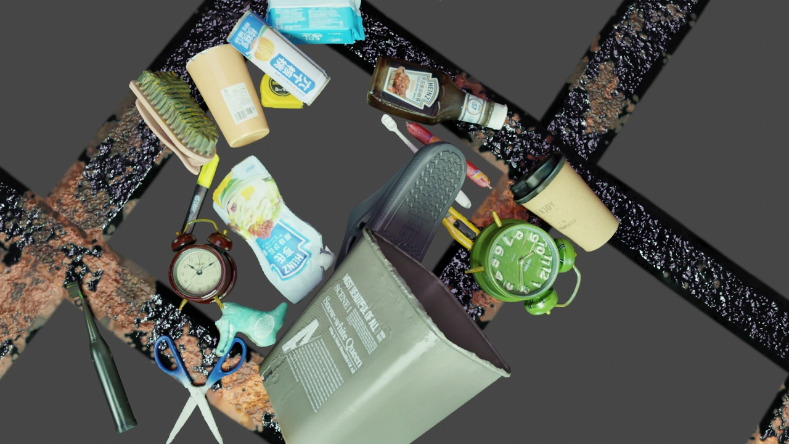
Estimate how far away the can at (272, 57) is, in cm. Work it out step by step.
Edge pixels: (236, 24), (321, 92)
Real size across the view ≈ 14.6 cm
Size in the image = sqrt((321 - 236)^2 + (92 - 24)^2) = 109 px
Focal length ≈ 570 px
Distance from the camera = focal length * real size / size in the image = 570 * 14.6 / 109 = 76.3 cm
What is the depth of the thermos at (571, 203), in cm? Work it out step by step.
Edge pixels: (531, 169), (598, 248)
Real size across the view ≈ 14.2 cm
Size in the image = sqrt((598 - 531)^2 + (248 - 169)^2) = 104 px
Distance from the camera = focal length * real size / size in the image = 570 * 14.2 / 104 = 77.8 cm
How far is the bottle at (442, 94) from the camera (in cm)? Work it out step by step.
Edge pixels: (371, 81), (507, 117)
Real size across the view ≈ 19.9 cm
Size in the image = sqrt((507 - 371)^2 + (117 - 81)^2) = 141 px
Distance from the camera = focal length * real size / size in the image = 570 * 19.9 / 141 = 80.4 cm
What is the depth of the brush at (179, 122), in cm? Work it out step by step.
Edge pixels: (142, 72), (209, 162)
Real size across the view ≈ 15.3 cm
Size in the image = sqrt((209 - 142)^2 + (162 - 72)^2) = 112 px
Distance from the camera = focal length * real size / size in the image = 570 * 15.3 / 112 = 77.9 cm
